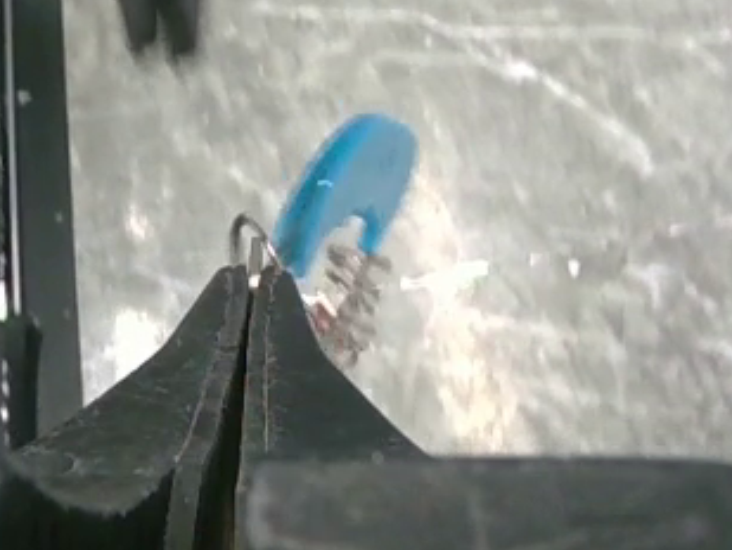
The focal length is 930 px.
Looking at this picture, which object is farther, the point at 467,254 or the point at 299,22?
the point at 299,22

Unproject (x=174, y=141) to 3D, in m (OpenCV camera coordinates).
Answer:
(-0.110, -0.077, 0.523)

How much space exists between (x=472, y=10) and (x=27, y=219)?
285 millimetres

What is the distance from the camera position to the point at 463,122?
0.518m

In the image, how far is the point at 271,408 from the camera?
0.091 meters

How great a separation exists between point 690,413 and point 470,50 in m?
0.228

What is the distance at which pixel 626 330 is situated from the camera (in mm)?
469

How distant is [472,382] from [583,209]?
11.0cm

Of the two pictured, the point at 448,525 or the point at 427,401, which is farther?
the point at 427,401

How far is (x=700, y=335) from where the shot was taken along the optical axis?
0.467 meters

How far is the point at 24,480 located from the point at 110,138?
51.3 centimetres

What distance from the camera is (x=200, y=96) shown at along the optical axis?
0.534 m

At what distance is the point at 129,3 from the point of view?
12.8 centimetres

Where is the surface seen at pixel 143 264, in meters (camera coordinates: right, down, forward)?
(-0.120, -0.006, 0.495)

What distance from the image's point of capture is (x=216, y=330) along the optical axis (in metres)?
0.115

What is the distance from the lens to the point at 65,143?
20.82 inches

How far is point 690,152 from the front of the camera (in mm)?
505

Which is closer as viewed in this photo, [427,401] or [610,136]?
[427,401]

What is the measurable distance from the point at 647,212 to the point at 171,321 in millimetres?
252

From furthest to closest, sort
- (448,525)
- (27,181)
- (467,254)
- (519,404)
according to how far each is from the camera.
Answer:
1. (27,181)
2. (467,254)
3. (519,404)
4. (448,525)

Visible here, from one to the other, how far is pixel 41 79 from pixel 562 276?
12.85 inches

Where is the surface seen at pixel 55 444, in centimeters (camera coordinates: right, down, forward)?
(-2.7, 1.5, 8.1)

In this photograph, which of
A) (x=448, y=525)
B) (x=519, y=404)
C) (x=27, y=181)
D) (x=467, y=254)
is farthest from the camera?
(x=27, y=181)
